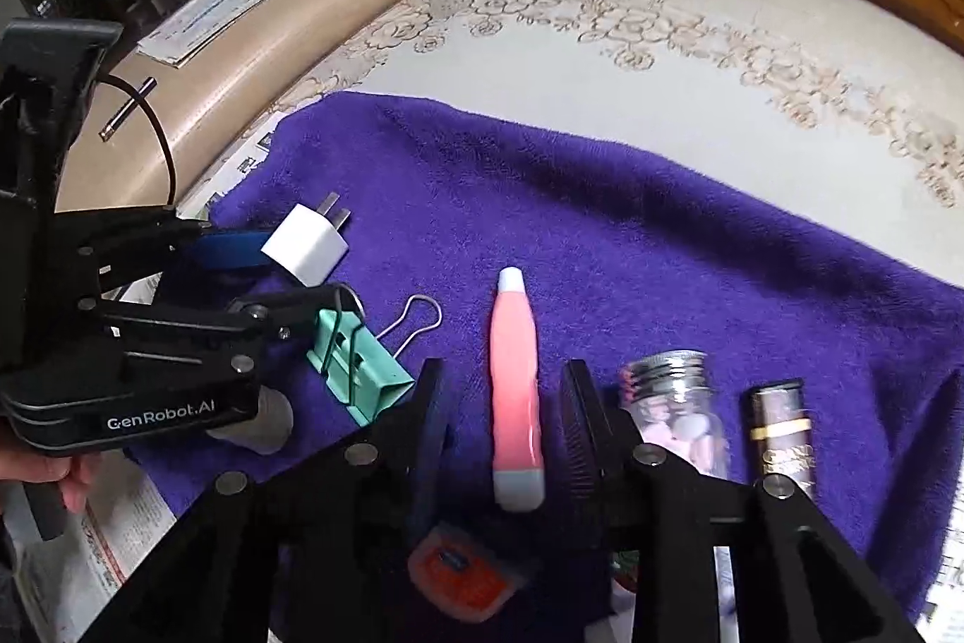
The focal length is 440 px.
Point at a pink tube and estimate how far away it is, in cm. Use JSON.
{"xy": [516, 466], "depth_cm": 12.6}
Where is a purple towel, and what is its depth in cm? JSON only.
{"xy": [638, 256], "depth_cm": 16.9}
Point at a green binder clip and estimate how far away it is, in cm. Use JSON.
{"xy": [380, 380], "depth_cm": 14.4}
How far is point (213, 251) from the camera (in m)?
0.165
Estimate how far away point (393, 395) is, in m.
0.147
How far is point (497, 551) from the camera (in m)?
0.108
